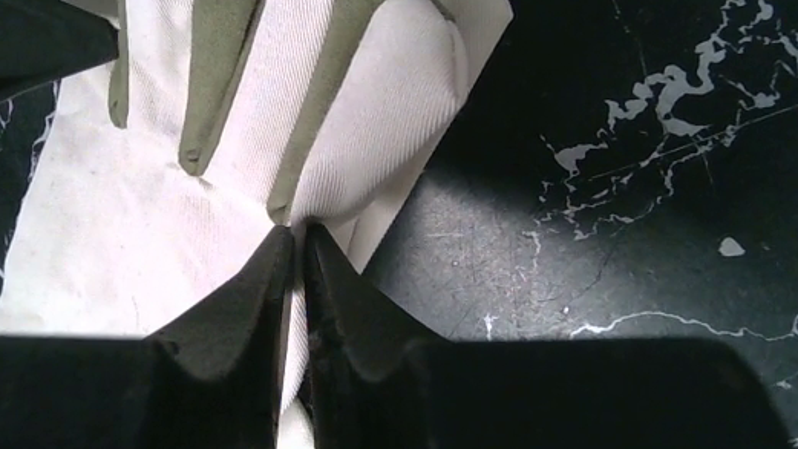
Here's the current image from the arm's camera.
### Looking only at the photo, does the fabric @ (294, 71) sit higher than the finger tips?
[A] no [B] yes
[B] yes

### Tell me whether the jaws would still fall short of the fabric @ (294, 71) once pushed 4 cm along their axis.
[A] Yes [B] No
[B] No

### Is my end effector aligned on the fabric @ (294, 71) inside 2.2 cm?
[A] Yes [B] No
[B] No

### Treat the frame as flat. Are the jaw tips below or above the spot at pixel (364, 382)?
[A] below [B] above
[B] above

